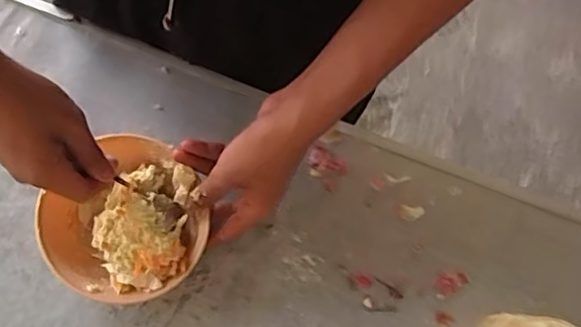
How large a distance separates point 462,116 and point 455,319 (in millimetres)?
1004

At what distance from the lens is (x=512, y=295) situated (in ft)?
1.87

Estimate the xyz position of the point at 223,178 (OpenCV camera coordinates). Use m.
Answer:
(-0.055, 0.012, 0.450)

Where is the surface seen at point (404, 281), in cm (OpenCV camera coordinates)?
(10.2, 11.2, 55.8)

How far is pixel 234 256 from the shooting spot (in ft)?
1.75

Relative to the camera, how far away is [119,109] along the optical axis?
1.802ft

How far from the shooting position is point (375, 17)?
41.3 centimetres

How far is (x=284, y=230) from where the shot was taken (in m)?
0.55

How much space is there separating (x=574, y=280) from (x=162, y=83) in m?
0.43

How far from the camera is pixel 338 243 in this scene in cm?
56.1

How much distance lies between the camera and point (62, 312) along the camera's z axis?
48.7 cm

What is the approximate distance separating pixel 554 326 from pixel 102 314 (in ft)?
1.28

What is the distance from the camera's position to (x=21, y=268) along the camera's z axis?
1.607 ft

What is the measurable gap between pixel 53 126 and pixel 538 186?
1358 mm

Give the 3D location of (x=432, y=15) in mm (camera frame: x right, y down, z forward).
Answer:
(87, -95, 403)

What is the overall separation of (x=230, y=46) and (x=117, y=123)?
13.5 centimetres

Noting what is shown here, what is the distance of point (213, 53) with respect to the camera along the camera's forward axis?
0.54 m

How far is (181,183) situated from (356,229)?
18.2 centimetres
